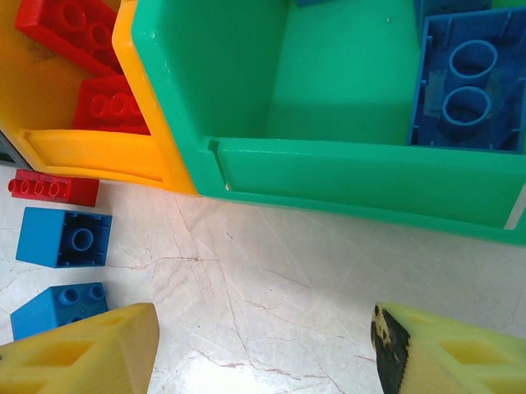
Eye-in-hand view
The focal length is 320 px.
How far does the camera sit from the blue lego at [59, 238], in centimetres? 17.3
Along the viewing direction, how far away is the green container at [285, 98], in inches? 6.1
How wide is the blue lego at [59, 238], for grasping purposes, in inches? 1.2
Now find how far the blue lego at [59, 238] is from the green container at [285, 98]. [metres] 0.140
